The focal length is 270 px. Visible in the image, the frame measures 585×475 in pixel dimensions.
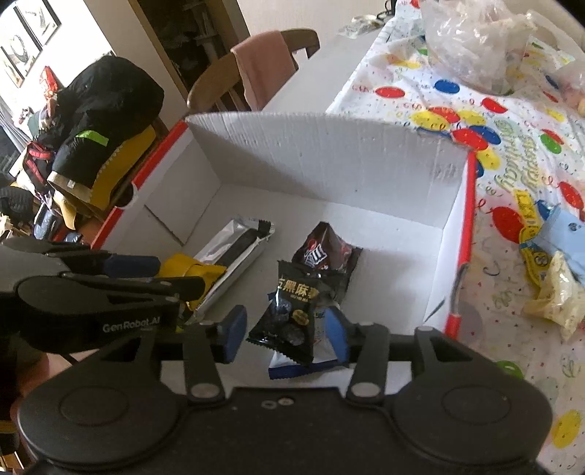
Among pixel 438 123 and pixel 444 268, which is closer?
pixel 444 268

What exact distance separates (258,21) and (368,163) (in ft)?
3.399

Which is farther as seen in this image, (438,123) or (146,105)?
(146,105)

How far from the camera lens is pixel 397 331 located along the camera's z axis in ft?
0.673

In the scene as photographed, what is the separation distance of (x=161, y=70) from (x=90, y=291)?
207.5cm

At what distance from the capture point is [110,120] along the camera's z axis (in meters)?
1.174

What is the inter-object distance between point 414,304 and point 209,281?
0.586 feet

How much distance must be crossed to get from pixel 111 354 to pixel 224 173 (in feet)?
0.918

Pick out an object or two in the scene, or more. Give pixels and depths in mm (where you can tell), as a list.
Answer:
- dotted tablecloth [512,154]: 251 mm
- black sesame packet [292,311]: 187 mm
- yellow packet [190,272]

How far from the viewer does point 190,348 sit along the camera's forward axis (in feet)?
0.248

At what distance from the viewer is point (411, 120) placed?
31.5 cm

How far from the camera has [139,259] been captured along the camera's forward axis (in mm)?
196

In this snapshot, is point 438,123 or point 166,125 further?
point 166,125

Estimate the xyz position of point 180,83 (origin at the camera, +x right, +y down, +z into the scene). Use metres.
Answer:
(-0.811, -1.260, 1.680)

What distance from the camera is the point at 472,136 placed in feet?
0.914

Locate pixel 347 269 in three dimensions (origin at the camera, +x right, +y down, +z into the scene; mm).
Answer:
(50, 17, 223)

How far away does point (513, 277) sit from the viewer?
192 millimetres

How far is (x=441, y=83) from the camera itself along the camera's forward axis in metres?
0.342
